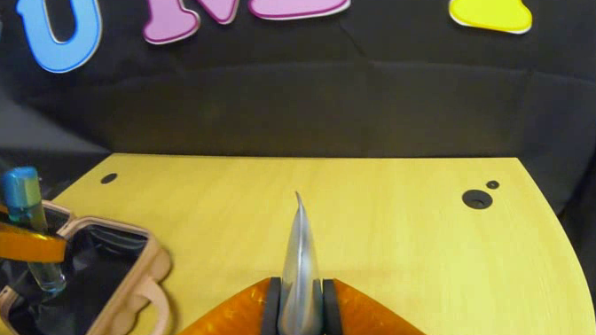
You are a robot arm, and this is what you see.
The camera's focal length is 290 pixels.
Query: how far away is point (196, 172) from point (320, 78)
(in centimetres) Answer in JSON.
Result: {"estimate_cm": 36.9}
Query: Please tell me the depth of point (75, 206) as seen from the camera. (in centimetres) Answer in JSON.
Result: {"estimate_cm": 57.2}
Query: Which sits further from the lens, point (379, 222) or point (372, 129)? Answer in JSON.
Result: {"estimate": "point (372, 129)"}
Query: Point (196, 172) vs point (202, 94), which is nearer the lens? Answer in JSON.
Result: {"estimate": "point (202, 94)"}
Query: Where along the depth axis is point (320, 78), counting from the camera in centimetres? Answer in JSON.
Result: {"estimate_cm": 45.3}
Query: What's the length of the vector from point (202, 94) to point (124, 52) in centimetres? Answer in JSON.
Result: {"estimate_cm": 19.9}
